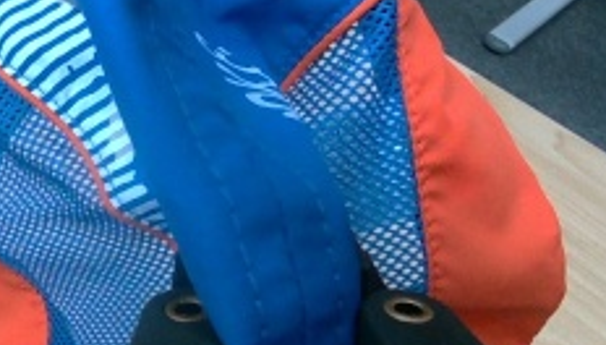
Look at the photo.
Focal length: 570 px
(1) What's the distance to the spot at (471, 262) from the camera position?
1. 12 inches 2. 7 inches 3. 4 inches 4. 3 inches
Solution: 3
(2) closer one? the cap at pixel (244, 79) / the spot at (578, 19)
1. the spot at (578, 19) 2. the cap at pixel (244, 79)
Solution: 2
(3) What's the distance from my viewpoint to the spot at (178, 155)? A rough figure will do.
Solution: 3 inches
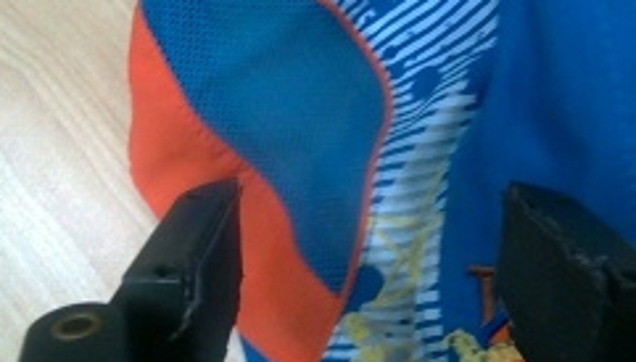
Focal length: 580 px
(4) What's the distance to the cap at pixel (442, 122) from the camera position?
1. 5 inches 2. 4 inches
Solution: 1
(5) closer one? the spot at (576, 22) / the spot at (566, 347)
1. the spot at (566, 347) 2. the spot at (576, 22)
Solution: 1
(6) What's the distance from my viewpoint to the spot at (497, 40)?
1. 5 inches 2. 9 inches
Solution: 1
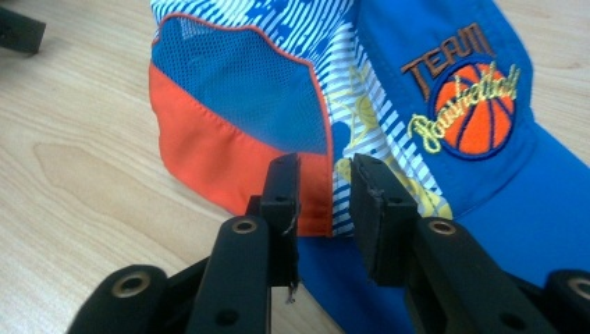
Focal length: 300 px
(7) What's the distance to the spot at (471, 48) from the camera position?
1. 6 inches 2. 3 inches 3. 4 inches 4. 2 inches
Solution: 3
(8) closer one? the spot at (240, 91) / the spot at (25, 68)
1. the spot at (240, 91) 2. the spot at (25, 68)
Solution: 1
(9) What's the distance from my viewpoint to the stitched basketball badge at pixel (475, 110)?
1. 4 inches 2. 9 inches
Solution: 1
